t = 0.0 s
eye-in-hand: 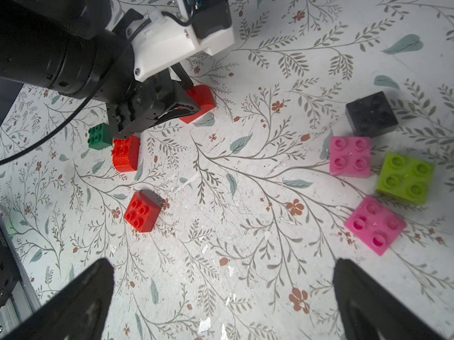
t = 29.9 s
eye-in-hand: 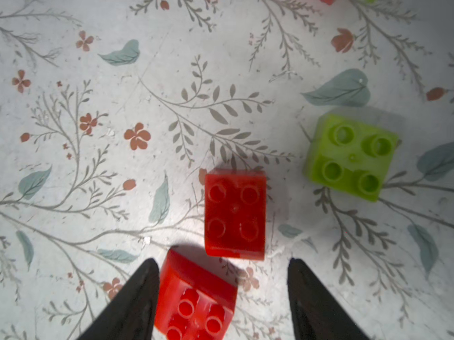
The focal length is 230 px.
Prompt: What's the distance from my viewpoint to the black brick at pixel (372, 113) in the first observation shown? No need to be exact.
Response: 8 inches.

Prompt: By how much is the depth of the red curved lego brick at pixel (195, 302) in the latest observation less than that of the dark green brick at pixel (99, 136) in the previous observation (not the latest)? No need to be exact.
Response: 9 inches.

